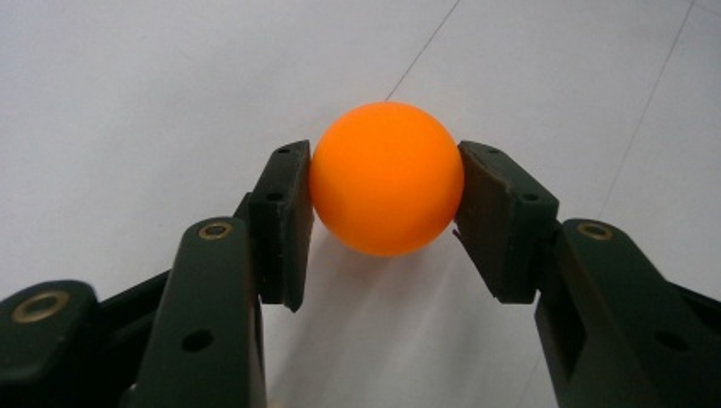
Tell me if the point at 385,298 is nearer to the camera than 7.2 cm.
nope
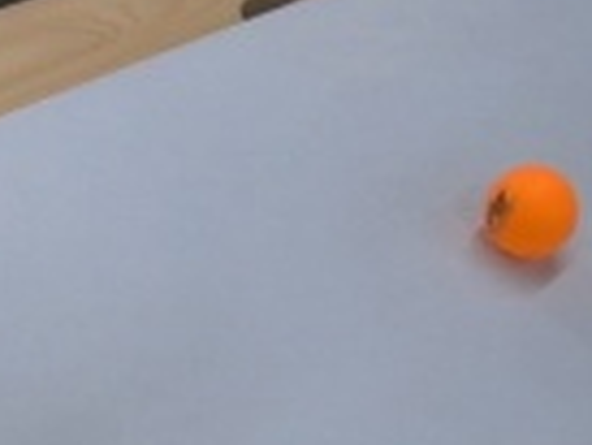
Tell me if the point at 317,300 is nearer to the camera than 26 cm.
nope
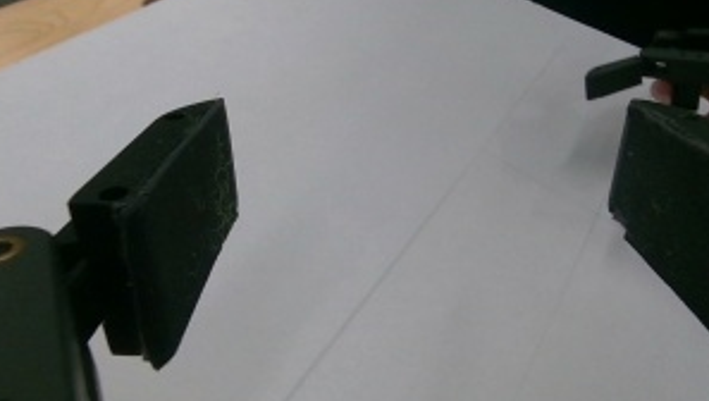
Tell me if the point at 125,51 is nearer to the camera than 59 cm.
yep
